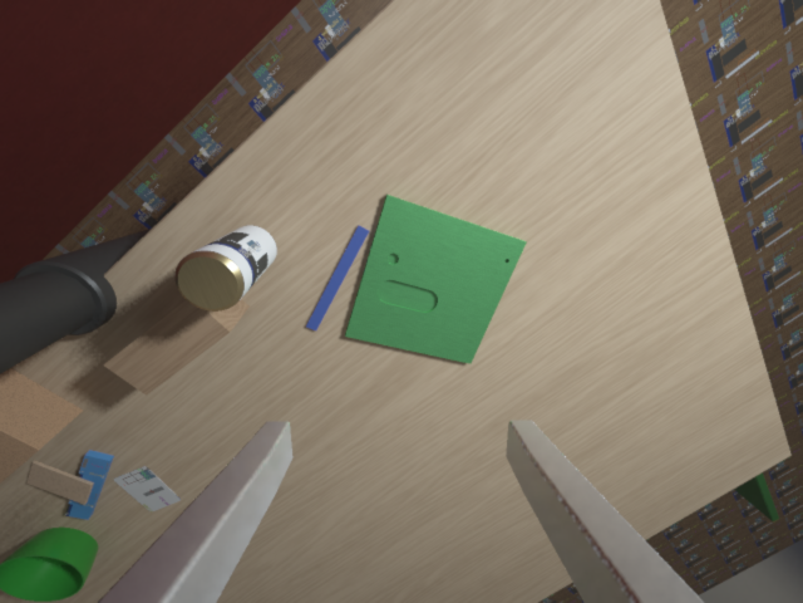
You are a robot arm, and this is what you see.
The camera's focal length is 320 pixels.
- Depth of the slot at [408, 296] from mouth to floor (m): 0.004 metres
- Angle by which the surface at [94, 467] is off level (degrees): 0 degrees
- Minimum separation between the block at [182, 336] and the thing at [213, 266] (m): 0.033 metres
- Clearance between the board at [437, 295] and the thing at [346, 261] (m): 0.007 metres
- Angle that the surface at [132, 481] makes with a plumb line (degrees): 90 degrees
